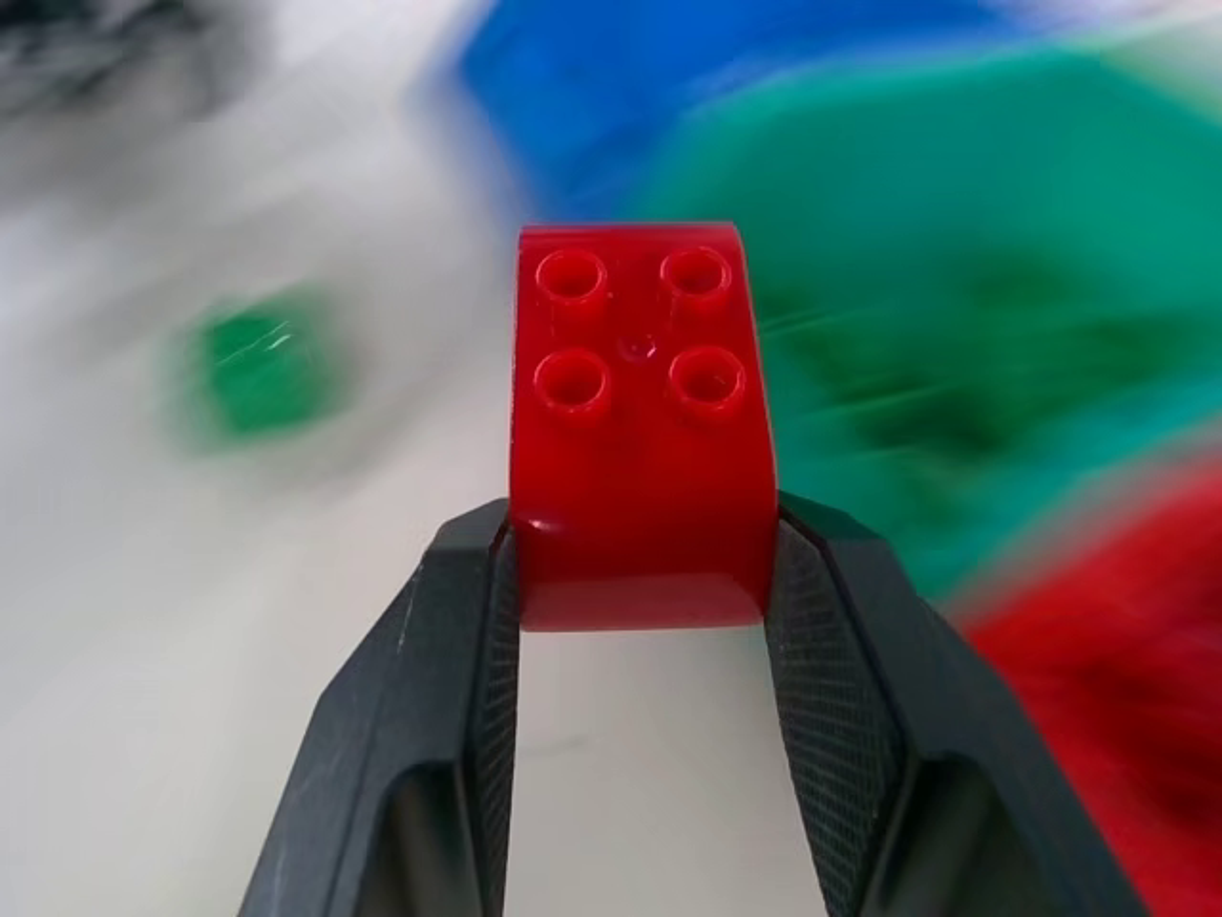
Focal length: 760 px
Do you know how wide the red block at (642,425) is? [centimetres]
Approximately 3.1cm.
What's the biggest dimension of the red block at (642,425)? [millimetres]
It's 55mm long.
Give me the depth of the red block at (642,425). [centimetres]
Depth: 9.0cm.
